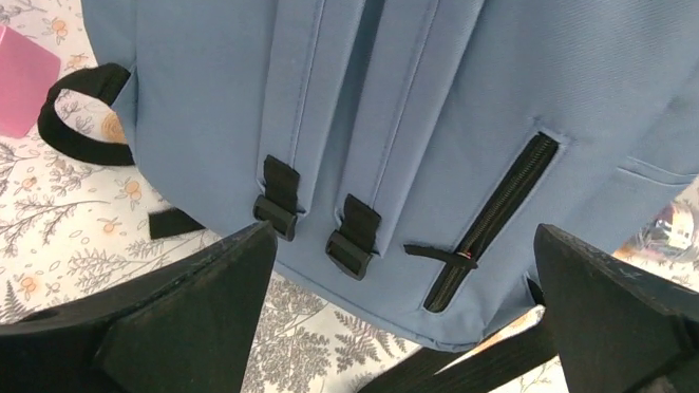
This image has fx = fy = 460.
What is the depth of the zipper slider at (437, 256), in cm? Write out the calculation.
True size: about 4.2 cm
Edge pixels: (406, 252), (475, 261)
Apparent size = sqrt((475 - 406)^2 + (261 - 252)^2) = 70 px
Distance from the camera = focal length * true size / apparent size = 460 * 4.2 / 70 = 27.6 cm
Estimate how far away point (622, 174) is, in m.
0.21
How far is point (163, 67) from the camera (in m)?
0.27
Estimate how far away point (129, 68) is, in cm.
28.1
